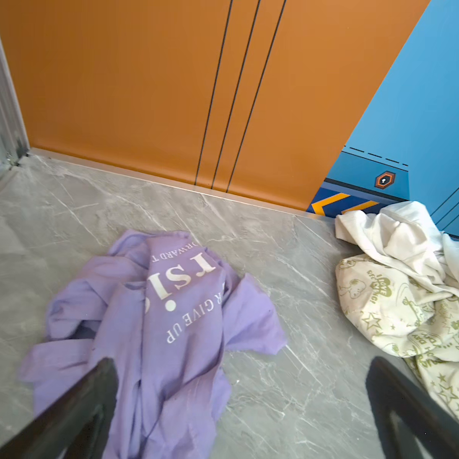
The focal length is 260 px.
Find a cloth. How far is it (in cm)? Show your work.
Pixel: (158, 305)
Opposite edges: (64, 289), (226, 402)
Size in the image = √((226 − 64)² + (402 − 289)²) = 198 px
Physical size ≈ 20.9 cm
Depth = focal length × physical size ÷ size in the image = 260 × 20.9 ÷ 198 = 27.4 cm
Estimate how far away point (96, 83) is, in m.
0.431
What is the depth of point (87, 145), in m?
0.503
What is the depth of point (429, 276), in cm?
44.1
